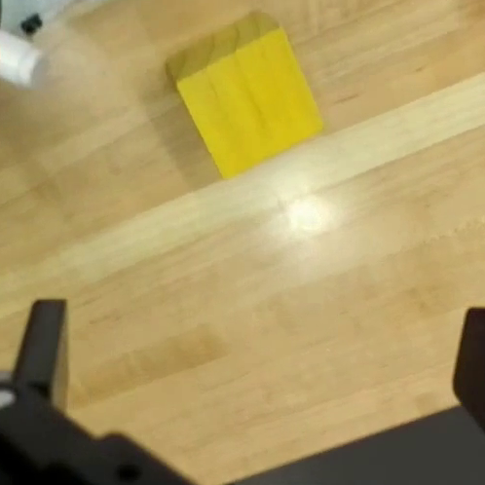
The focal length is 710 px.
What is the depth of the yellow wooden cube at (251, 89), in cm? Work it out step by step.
Real span ≈ 5.1 cm
Edge pixels: (192, 120), (299, 66)
Span in pixels = √((299 − 192)² + (120 − 66)²) = 120 px
Distance = focal length × real span ÷ span in pixels = 710 × 5.1 ÷ 120 = 30.2 cm
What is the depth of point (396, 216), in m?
0.40
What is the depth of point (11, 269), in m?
0.40
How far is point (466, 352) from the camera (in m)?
0.16
